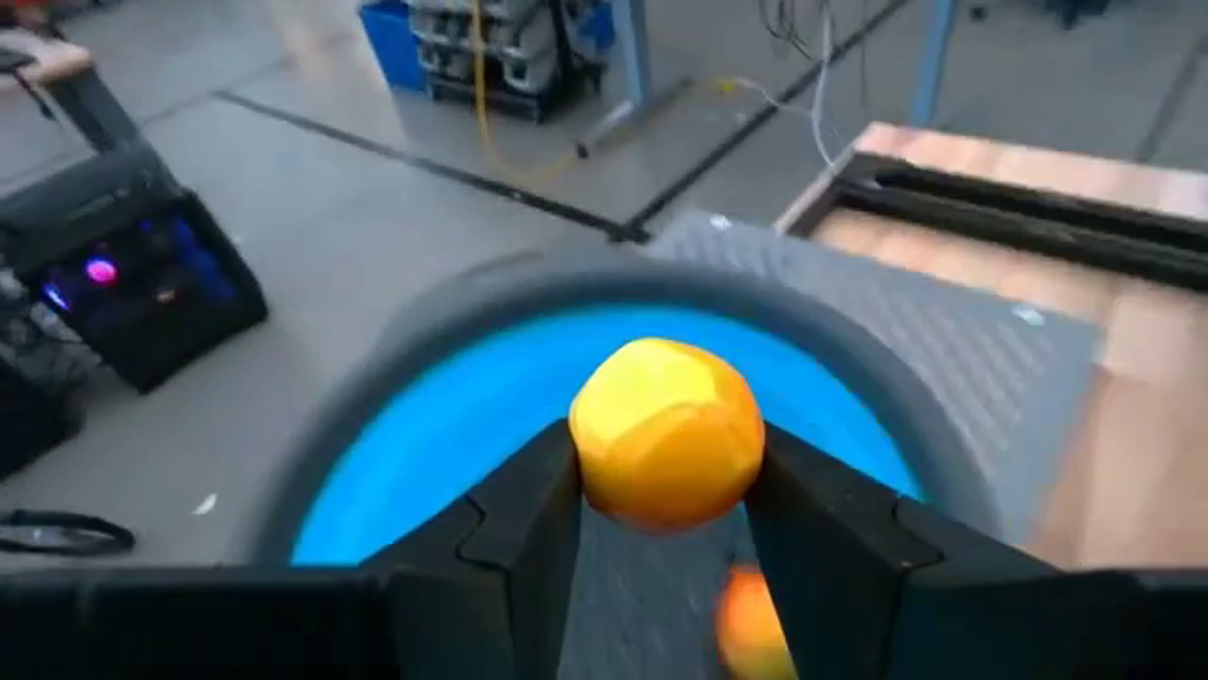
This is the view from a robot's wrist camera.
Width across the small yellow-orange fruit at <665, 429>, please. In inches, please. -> My estimate is 1.1 in.
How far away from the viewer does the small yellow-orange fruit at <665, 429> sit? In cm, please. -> Somewhere near 8.6 cm.
